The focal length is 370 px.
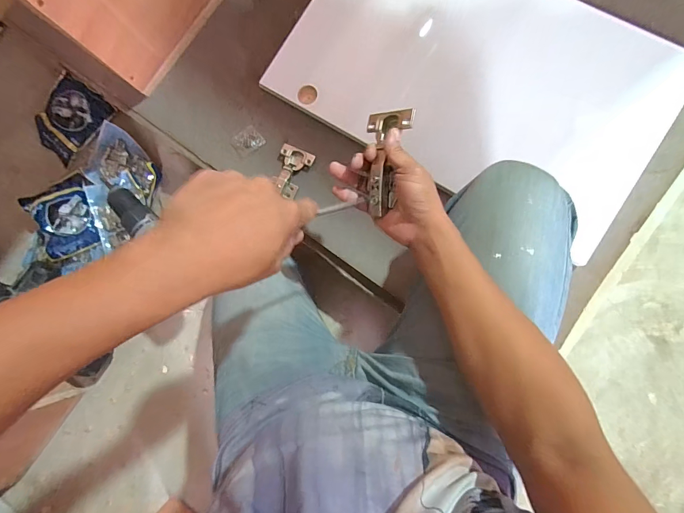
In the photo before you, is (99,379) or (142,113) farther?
(99,379)

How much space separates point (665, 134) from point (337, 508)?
0.695 meters

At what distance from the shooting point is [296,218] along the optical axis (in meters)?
0.268

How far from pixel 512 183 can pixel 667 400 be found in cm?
55.1

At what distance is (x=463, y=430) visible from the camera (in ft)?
1.277

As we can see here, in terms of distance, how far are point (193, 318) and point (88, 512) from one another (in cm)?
43.9

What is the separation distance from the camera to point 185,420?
2.409ft

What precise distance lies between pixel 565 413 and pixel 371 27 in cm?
64.7

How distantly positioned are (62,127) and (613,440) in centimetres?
123.5

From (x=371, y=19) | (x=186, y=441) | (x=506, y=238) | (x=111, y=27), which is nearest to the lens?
(x=506, y=238)

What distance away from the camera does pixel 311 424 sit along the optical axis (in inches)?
13.83

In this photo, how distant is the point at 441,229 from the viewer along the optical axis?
38.2 centimetres

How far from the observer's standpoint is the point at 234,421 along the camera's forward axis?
1.482 ft

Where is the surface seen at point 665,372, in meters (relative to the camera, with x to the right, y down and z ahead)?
(0.568, 0.203, 0.640)

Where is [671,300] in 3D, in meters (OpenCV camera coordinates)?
(0.584, 0.078, 0.647)

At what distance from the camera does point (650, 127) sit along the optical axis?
0.570m

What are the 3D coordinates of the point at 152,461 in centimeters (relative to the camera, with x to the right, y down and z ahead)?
(-38.2, 41.3, 73.5)

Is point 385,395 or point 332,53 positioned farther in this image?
point 332,53

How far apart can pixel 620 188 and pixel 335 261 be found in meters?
0.462

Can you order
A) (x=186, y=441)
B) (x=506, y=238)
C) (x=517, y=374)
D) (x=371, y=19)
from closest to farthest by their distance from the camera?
(x=517, y=374) < (x=506, y=238) < (x=371, y=19) < (x=186, y=441)

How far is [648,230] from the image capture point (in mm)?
572

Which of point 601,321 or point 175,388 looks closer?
point 601,321

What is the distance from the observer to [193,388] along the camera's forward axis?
742 millimetres
